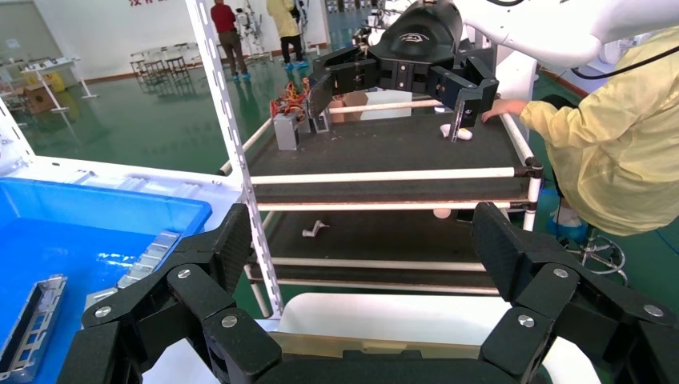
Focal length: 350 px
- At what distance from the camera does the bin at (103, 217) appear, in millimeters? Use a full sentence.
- From the viewpoint of this photo, the bin at (103, 217) is 552 millimeters away.
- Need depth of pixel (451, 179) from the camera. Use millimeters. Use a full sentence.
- From the lens, pixel (451, 179) is about 1132 millimeters away.
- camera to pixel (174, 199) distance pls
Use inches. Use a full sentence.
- Pixel (174, 199) has a depth from the camera of 20.7 inches.
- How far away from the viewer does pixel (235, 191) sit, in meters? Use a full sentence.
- The range from the camera to pixel (235, 191) is 0.667 meters.
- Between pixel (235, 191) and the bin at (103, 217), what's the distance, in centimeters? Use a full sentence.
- The distance from pixel (235, 191) to the bin at (103, 217) is 21.5 centimeters.
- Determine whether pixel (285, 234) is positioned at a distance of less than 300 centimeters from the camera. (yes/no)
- Yes.
